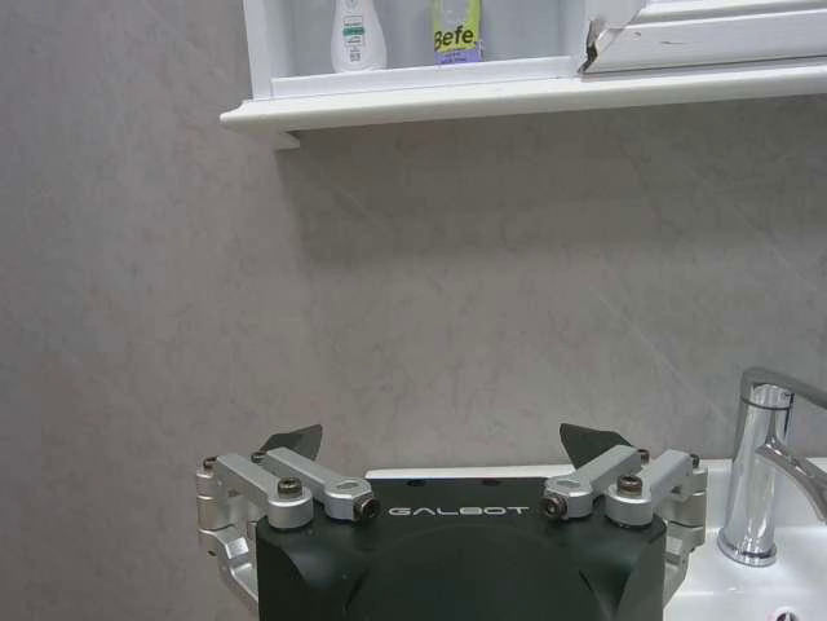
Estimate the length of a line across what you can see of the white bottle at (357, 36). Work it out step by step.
Real size ≈ 3.0 cm
Opposite edges: (332, 36), (383, 36)
Apparent size = 383 − 332 = 51 px
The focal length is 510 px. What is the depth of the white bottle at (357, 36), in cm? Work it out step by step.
Distance from the camera = focal length × real size / apparent size = 510 × 3.0 / 51 = 30.0 cm
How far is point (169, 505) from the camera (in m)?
0.43
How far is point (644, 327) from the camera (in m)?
0.38
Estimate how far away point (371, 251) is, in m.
0.38
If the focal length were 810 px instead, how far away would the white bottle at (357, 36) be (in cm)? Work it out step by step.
Distance from the camera = focal length × real size / apparent size = 810 × 3.0 / 51 = 47.6 cm
